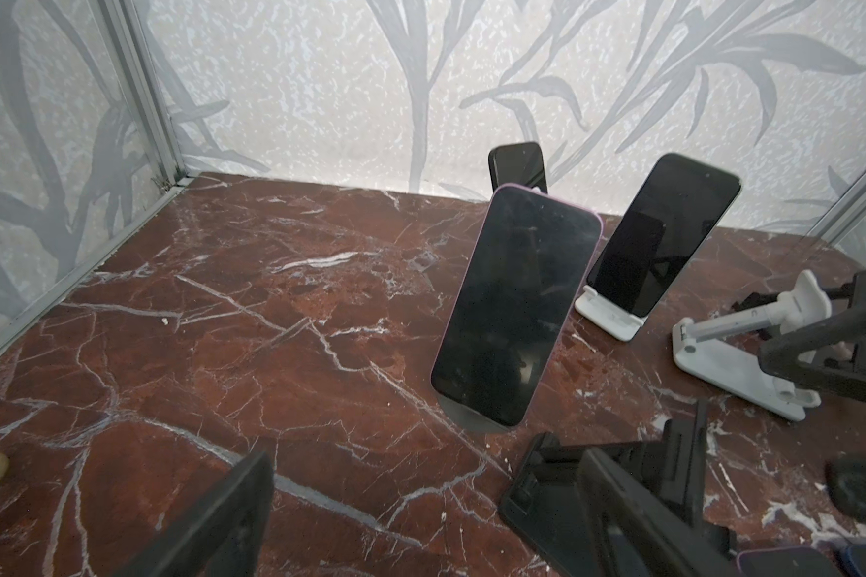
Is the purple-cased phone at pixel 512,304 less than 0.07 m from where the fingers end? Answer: nope
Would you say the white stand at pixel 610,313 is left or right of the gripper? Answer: right
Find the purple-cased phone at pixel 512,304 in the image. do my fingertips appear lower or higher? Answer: lower
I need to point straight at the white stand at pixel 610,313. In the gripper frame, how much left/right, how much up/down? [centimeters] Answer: right 20.6 cm and down 11.0 cm
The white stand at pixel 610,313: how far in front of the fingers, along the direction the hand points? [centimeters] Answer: 25.1 cm
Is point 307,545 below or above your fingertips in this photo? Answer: below
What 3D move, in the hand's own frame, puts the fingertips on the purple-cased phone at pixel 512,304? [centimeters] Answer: right 5.8 cm, down 2.5 cm and forward 12.7 cm
